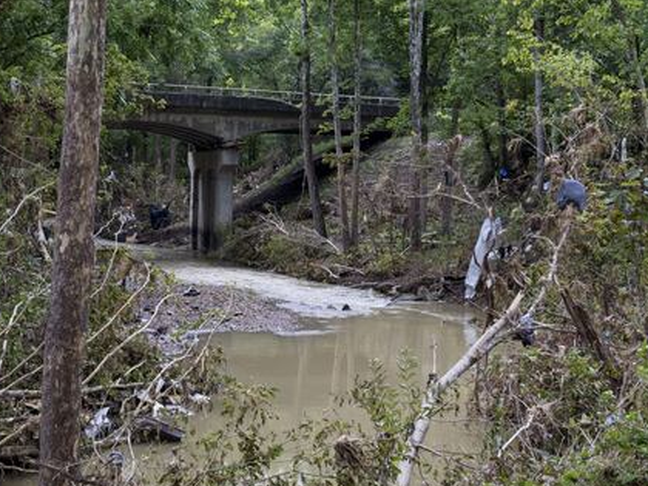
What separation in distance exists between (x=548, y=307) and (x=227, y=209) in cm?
2845

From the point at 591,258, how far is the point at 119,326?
4615 mm

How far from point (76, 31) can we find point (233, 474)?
114 inches

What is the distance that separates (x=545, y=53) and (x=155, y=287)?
42.8ft

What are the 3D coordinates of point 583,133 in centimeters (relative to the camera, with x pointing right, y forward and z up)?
(274, 1054, 117)

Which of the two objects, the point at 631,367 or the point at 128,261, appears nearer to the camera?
the point at 631,367

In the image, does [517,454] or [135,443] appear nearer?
[517,454]

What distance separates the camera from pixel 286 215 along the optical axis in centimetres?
3976

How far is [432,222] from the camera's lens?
30.4 meters

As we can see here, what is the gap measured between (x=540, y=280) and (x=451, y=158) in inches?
373

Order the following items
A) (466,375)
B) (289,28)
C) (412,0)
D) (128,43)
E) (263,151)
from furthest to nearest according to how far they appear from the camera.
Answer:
1. (263,151)
2. (289,28)
3. (412,0)
4. (128,43)
5. (466,375)

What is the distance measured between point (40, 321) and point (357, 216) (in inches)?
817

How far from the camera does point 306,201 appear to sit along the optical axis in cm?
3941

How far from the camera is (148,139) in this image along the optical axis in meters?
51.3

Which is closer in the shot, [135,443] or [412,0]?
[135,443]

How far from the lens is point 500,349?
422 inches

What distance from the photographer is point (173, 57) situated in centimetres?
2194

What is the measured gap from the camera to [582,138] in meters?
10.7

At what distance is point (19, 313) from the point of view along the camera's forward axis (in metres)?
8.91

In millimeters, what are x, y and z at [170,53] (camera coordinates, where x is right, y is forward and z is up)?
(-3447, 21327, 4273)

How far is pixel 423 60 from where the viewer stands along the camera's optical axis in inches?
1221

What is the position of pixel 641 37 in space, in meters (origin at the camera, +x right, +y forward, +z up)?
(7.05, 22.22, 4.60)

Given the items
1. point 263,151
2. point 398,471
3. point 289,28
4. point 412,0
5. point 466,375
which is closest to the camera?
point 398,471
